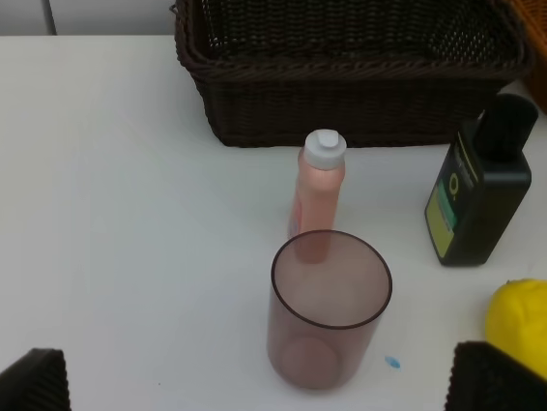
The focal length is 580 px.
The pink bottle at (319,193): how far in front of the fingers, along the direction the hand points in inches?
10.9
Could you estimate how far the dark basket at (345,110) is from the fingertips of the gripper in inches?
16.9
lateral delta fingertips to the dark green bottle at (478,193)
In inches, please.
right: 6.2
Determine if the pink bottle at (319,193) is positioned left of the end effector. (yes/no)
no
Compared with the jaws, is the tinted cup on the left or the right?
right
left shift needed to align gripper with the lemon? (yes/no)
no
